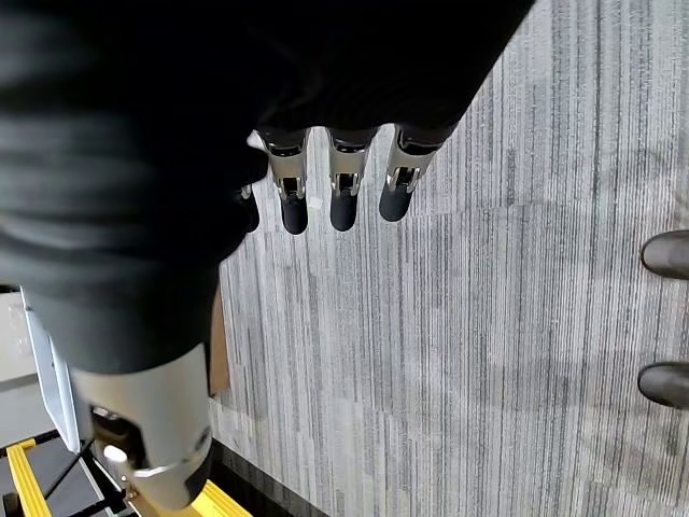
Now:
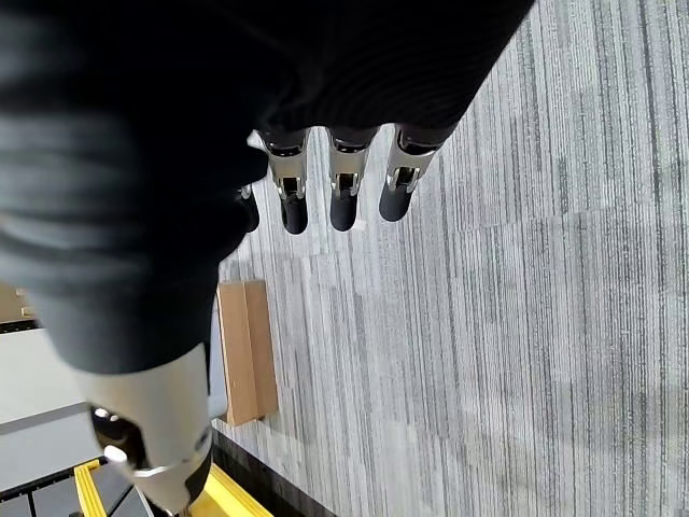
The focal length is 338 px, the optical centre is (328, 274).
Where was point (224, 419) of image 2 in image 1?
hidden
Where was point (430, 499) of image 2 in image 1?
[372, 469]
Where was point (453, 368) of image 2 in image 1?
[399, 350]
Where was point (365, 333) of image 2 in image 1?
[318, 313]
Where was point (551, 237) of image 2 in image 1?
[496, 228]
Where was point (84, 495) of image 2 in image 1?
[18, 476]
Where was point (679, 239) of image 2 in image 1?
[610, 236]
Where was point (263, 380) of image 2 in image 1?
[214, 358]
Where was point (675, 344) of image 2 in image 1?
[597, 333]
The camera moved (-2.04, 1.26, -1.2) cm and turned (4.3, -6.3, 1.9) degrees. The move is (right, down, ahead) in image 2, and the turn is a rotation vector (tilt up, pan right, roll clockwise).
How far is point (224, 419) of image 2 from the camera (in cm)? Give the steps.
Same point in image 1: hidden, so can't triangulate
Depth ≈ 102.7 cm
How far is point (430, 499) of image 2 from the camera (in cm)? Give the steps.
Same point in image 1: (372, 469)
Lens distortion: small
Corrected for the turn = (372, 469) rotated by (-4.3, 6.3, -1.9) degrees = (421, 507)
Disparity in x = 421 - 430 = -9 px, too small to triangulate
Depth ≈ 73.4 cm
